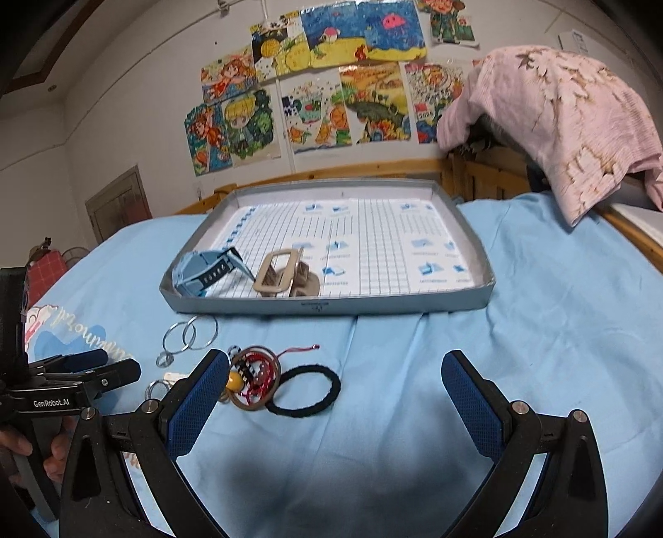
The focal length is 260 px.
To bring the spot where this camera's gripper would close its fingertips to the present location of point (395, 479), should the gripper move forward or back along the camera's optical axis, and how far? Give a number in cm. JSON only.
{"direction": "back", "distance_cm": 3.3}

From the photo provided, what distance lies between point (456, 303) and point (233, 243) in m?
0.29

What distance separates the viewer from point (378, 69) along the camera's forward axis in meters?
0.78

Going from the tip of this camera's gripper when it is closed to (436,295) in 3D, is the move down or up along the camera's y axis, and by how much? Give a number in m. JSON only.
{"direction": "up", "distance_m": 0.023}

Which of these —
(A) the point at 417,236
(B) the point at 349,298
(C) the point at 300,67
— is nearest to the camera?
(B) the point at 349,298

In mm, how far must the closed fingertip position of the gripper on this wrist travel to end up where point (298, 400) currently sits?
69

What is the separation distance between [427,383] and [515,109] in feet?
1.63

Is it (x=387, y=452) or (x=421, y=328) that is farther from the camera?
(x=421, y=328)

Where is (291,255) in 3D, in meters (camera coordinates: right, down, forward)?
(-0.043, -0.024, 0.255)

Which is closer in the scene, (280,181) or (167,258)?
(167,258)

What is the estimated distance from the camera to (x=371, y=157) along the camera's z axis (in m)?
0.99

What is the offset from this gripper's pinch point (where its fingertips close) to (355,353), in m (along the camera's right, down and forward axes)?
(0.016, 0.022, 0.067)

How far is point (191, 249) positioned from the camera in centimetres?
30.7

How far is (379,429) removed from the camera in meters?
0.13

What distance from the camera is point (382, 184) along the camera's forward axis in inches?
15.28

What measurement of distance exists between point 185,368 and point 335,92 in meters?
1.10

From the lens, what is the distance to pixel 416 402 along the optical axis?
13.7 centimetres

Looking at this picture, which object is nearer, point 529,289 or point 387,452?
point 387,452

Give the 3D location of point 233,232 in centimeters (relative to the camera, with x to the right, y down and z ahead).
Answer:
(-15.1, -7.0, 35.7)

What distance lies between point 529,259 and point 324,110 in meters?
1.01

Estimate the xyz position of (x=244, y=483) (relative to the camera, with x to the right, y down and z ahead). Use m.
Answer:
(-0.052, 0.120, 0.106)

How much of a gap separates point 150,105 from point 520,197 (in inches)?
68.23

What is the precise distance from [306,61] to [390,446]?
1237 mm

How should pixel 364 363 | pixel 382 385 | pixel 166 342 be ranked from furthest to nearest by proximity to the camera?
pixel 166 342 → pixel 364 363 → pixel 382 385

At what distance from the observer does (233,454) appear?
125 millimetres

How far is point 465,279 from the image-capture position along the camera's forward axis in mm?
245

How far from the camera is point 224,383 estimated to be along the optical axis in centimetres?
9.7
